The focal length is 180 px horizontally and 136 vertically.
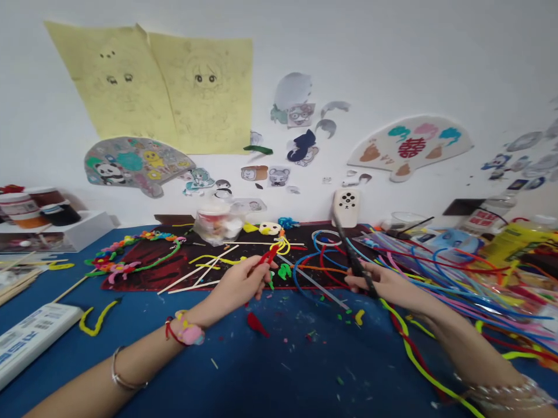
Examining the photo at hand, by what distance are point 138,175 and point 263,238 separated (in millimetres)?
456

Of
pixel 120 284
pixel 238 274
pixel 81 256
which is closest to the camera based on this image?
pixel 238 274

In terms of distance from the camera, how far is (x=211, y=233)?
0.475 metres

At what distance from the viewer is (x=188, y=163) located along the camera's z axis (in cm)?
50.0

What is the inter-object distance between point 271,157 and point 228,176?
0.480 ft

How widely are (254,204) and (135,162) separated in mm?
392

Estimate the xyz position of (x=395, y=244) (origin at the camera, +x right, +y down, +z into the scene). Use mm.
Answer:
(304, 127, 551)

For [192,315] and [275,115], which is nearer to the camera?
[192,315]

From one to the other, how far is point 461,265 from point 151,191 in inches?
35.32

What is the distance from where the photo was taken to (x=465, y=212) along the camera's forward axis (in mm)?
806

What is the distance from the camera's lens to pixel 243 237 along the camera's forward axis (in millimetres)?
555

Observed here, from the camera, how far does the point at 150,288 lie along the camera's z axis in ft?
1.091

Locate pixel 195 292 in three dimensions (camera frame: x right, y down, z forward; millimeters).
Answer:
(-169, 224, 340)

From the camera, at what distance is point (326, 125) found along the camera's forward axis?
1.704 feet

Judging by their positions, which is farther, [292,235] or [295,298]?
[292,235]

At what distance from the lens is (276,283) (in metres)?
0.388

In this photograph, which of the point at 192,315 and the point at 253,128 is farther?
the point at 253,128

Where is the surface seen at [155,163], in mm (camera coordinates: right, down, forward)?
(-355, -173, 480)

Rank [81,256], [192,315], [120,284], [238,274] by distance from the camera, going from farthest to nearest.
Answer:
[81,256] → [120,284] → [238,274] → [192,315]

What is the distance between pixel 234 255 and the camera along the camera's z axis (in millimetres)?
452

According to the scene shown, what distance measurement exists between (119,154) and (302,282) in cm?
64.7

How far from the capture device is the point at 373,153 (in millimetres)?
586

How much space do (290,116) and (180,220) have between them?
54.5cm
